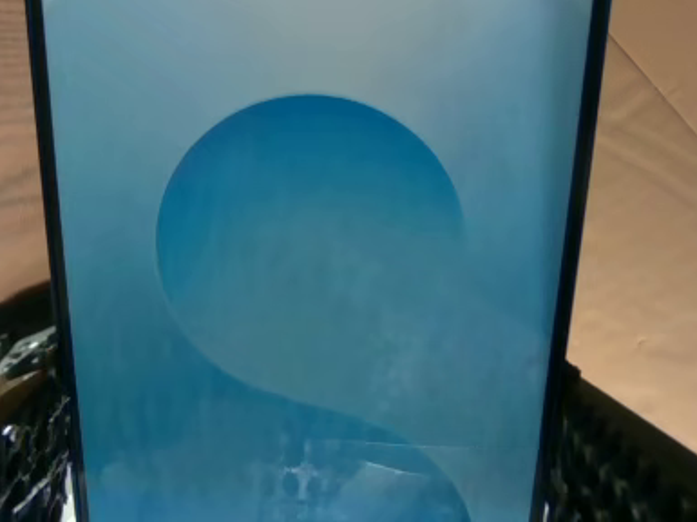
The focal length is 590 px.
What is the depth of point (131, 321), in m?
0.082
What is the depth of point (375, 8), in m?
0.072
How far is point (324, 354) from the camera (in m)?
0.082
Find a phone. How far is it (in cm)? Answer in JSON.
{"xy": [315, 214], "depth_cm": 7.8}
